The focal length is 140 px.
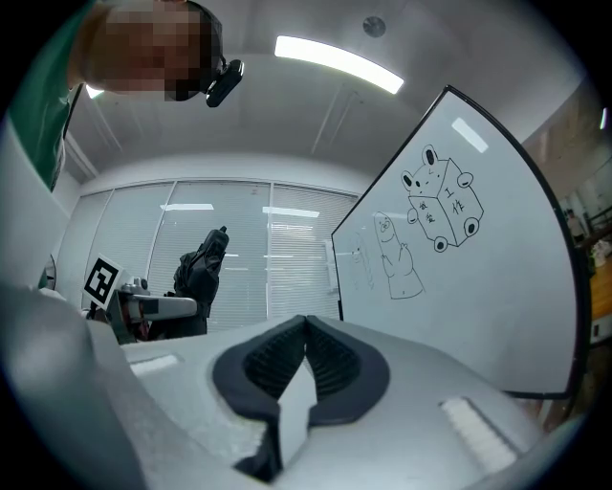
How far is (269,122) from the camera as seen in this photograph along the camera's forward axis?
5.817 ft

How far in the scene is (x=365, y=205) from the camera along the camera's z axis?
2.572 ft

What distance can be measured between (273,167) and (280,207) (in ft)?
1.99

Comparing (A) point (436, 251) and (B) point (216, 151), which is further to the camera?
(B) point (216, 151)

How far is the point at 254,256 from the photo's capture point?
3.896 feet

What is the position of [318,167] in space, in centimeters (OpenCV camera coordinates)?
(15.8, -104.4, 183.8)

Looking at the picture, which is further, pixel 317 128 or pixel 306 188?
pixel 317 128

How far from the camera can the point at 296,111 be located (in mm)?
1657

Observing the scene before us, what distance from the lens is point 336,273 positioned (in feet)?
4.30

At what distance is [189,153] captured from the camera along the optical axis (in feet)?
4.69

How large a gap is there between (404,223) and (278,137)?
7.254ft

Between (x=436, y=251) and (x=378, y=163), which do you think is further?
(x=378, y=163)

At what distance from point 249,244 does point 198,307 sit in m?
1.10

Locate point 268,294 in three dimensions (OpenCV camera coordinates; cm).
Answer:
(-31.6, 40.5, 110.6)

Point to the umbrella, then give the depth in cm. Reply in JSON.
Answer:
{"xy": [198, 268], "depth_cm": 17.8}

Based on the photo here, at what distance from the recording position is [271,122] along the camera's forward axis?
1765 mm

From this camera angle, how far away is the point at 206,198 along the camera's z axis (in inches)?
49.34

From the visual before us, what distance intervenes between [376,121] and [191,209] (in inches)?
110.57
